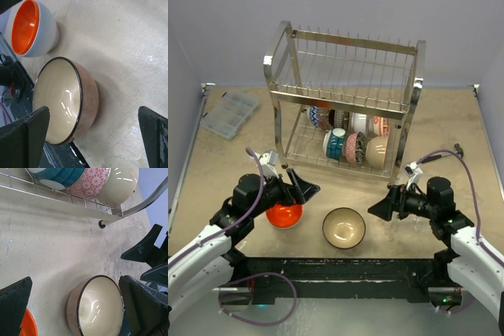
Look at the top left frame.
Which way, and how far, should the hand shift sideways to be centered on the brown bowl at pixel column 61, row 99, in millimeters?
64mm to the left, more or less.
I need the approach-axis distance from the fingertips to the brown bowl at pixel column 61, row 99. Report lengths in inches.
About 4.1in along the axis.
